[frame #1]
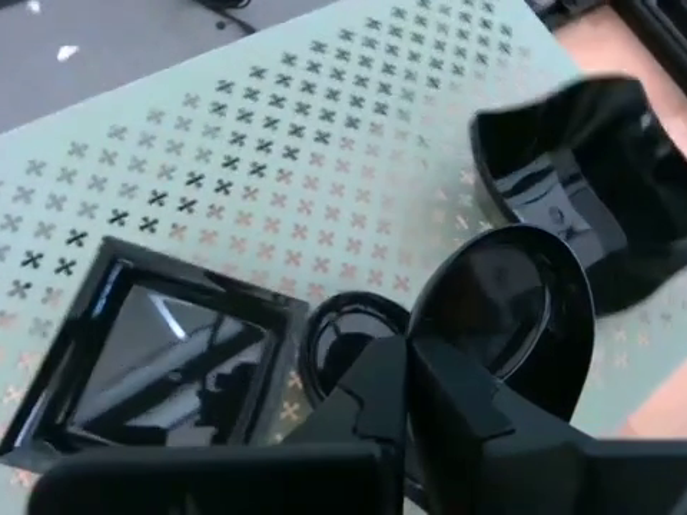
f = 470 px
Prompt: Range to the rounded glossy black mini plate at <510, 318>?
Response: 123 mm

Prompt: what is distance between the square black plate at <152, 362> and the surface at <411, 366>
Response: 82 mm

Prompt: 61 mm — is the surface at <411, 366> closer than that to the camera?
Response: no

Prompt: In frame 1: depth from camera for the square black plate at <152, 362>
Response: 134 mm

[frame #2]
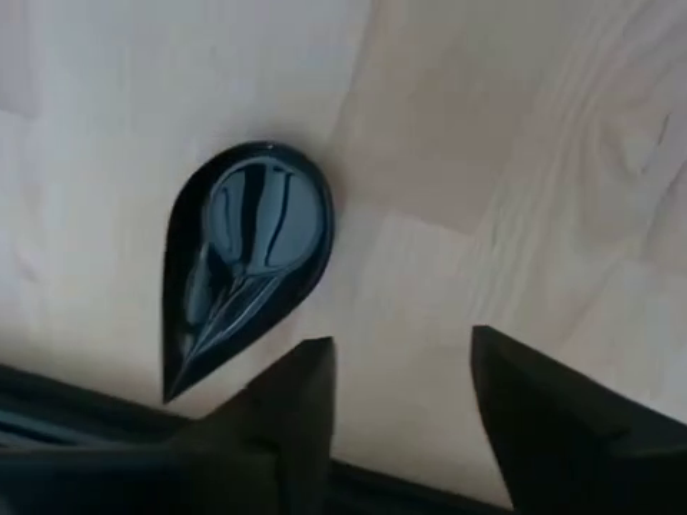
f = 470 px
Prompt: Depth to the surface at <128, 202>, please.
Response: 159 mm

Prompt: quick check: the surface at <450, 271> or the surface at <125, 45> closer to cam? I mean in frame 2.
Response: the surface at <125, 45>

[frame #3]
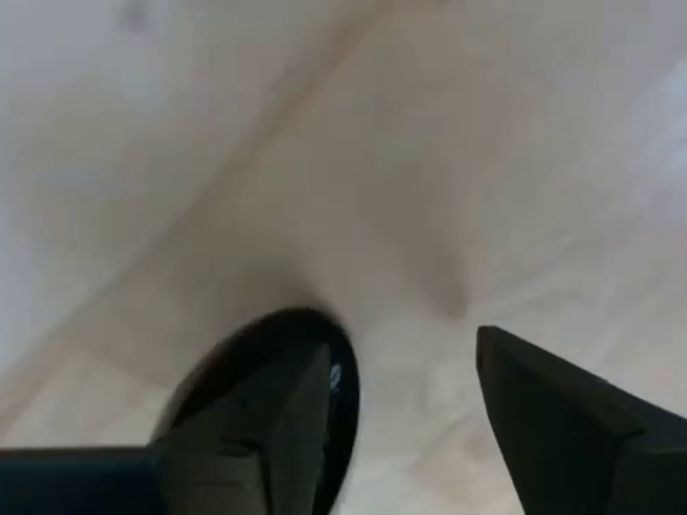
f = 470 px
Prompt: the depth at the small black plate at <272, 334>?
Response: 106 mm

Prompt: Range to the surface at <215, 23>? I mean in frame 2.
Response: 128 mm

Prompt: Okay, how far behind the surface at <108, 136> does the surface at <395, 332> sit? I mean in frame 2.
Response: 29 mm

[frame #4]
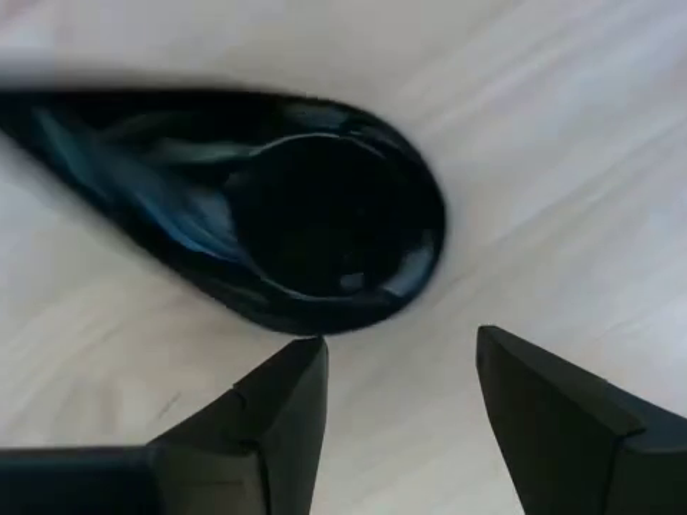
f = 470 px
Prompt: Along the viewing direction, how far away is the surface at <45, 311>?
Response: 107 mm

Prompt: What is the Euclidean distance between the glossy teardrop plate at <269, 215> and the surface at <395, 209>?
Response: 29 mm

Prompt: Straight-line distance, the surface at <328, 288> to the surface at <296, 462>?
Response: 45 mm

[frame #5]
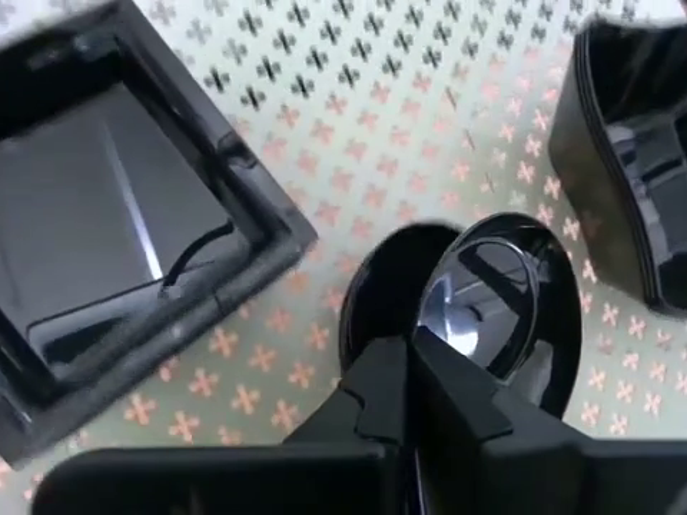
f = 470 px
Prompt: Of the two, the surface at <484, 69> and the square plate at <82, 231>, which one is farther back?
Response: the surface at <484, 69>

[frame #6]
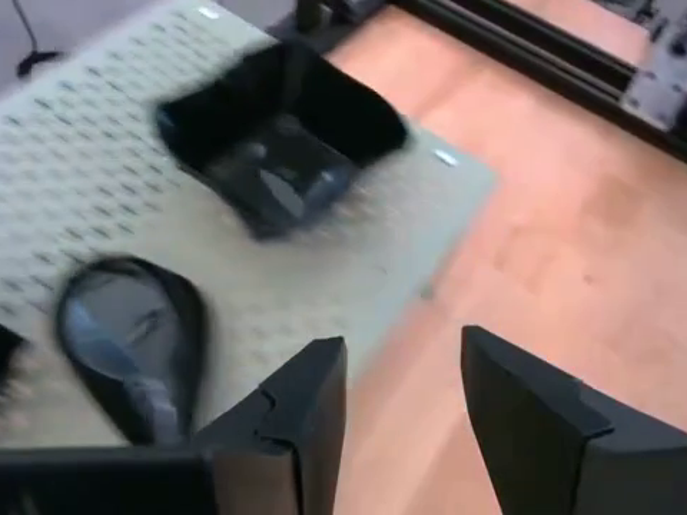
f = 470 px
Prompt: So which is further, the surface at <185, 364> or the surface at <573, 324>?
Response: the surface at <573, 324>

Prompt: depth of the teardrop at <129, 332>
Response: 170 mm

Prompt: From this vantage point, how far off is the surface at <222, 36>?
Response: 278 mm

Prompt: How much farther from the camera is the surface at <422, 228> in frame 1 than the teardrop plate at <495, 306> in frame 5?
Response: 77 mm

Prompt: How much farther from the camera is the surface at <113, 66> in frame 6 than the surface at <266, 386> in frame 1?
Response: 122 mm

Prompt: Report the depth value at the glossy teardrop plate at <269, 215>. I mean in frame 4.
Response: 104 mm

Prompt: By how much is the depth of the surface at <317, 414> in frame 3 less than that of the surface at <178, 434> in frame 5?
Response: 26 mm

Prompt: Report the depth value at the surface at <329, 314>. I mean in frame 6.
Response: 203 mm

